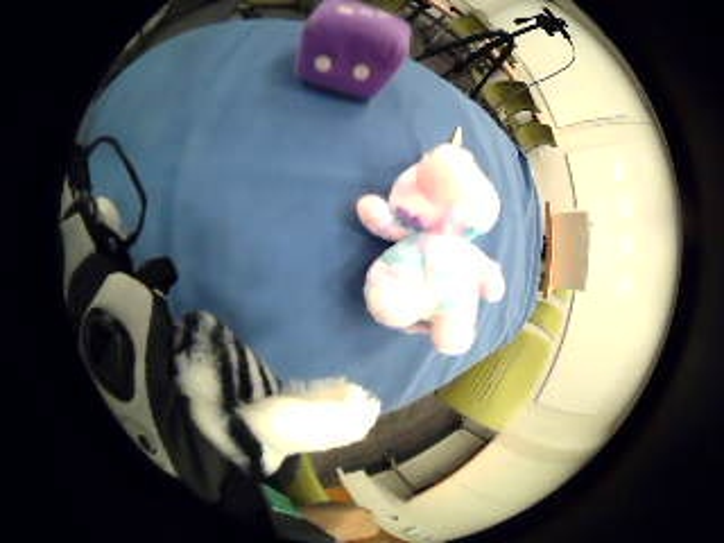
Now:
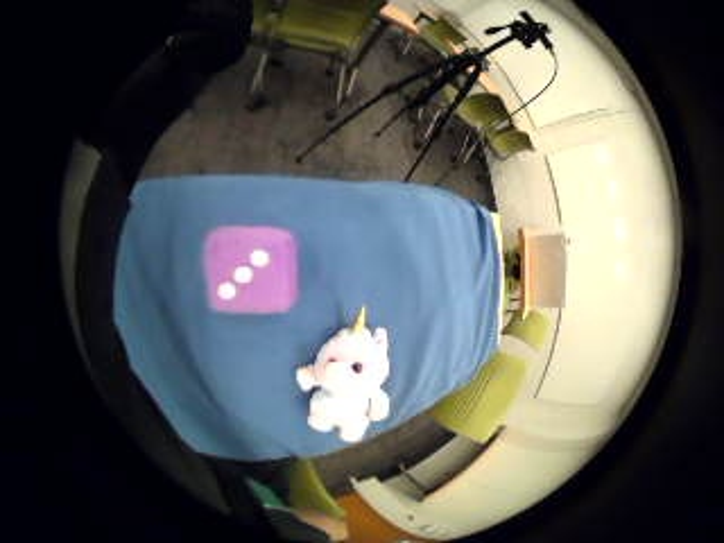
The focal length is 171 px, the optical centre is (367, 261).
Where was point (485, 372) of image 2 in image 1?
[508, 353]
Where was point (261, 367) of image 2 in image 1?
[312, 162]
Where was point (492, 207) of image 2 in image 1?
hidden
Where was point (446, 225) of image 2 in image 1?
[499, 142]
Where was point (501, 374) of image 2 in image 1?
[523, 356]
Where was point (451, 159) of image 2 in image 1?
hidden
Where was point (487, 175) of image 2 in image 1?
hidden
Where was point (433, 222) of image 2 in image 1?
[489, 132]
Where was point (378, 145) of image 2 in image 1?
hidden
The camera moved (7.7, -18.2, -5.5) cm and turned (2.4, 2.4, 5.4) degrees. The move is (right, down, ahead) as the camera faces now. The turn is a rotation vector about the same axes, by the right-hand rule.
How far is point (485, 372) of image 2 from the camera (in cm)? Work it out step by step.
Same point in image 1: (508, 353)
Lens distortion: too large to triangulate
Estimated depth ≈ 63.9 cm
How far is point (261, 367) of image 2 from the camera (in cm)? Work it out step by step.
Same point in image 1: (312, 162)
Lens distortion: too large to triangulate
Estimated depth ≈ 15.7 cm
